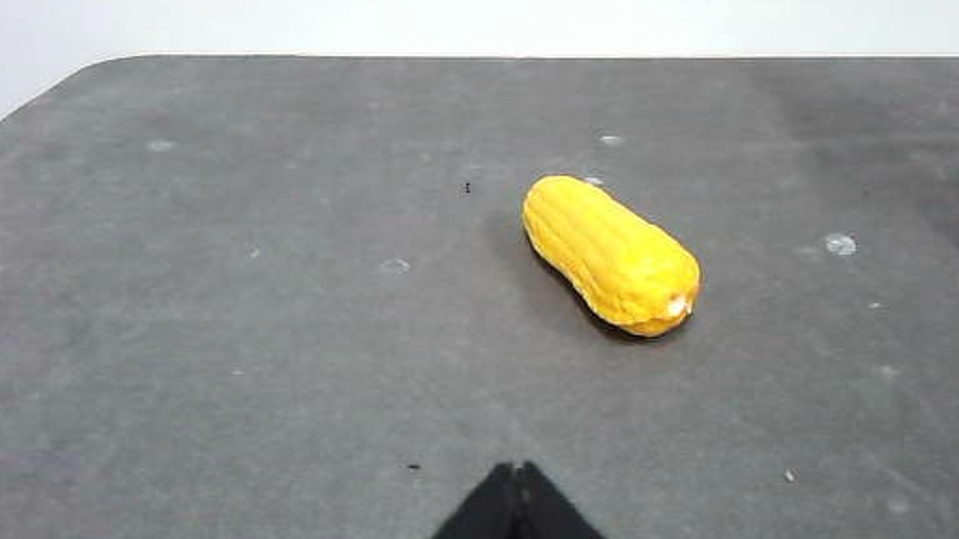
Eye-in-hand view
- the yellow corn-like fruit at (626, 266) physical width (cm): 4.4
